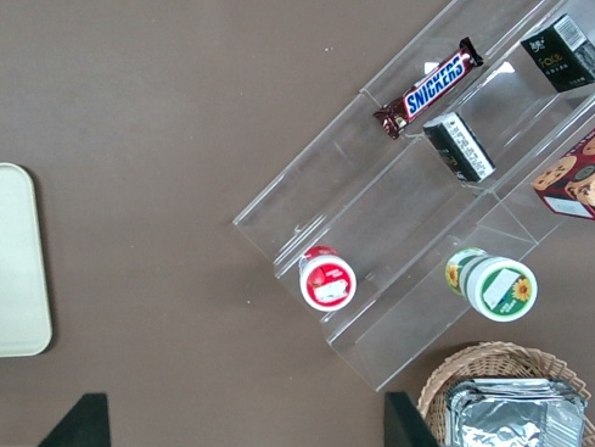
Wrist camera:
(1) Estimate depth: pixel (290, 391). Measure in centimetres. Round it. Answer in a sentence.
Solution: From the lens, pixel (290, 391) is about 65 cm away.
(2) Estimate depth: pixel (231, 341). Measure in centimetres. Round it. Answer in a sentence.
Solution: From the lens, pixel (231, 341) is about 64 cm away.
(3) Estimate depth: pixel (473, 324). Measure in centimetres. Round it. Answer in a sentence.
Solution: From the lens, pixel (473, 324) is about 66 cm away.
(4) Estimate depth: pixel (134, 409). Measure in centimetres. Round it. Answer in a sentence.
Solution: From the lens, pixel (134, 409) is about 65 cm away.
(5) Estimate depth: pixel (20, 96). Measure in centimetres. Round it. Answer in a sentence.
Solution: From the lens, pixel (20, 96) is about 59 cm away.
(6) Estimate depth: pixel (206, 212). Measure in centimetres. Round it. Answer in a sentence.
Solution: From the lens, pixel (206, 212) is about 62 cm away.
